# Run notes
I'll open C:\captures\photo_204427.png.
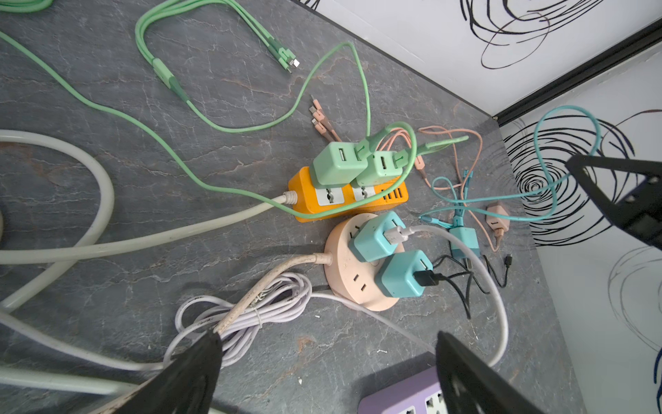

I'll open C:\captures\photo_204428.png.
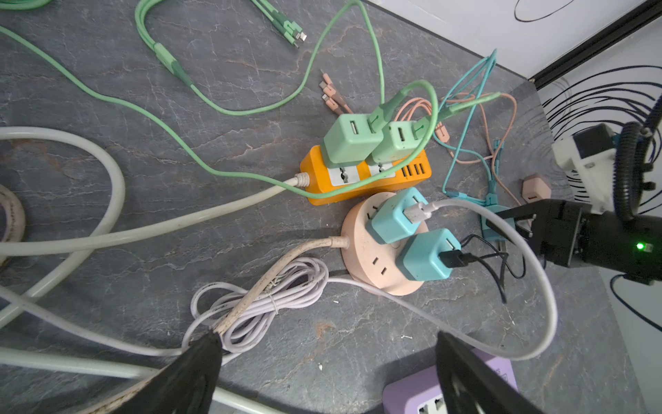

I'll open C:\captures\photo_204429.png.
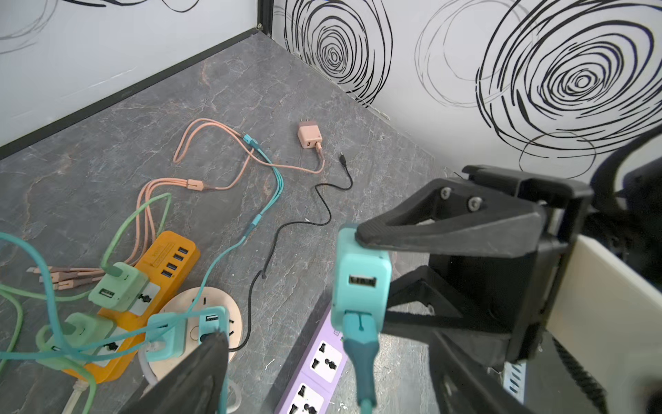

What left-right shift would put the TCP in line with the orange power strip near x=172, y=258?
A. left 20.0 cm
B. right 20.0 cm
A.
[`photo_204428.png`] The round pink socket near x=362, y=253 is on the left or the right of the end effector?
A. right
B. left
A.
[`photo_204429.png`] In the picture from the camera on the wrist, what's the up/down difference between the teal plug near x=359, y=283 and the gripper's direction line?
Up 1.1 cm
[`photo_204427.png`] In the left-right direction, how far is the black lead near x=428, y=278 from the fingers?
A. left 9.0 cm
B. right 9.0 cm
B.
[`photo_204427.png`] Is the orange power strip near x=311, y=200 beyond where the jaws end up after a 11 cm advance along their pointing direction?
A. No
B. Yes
B.
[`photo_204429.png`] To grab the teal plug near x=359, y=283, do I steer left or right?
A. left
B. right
B.
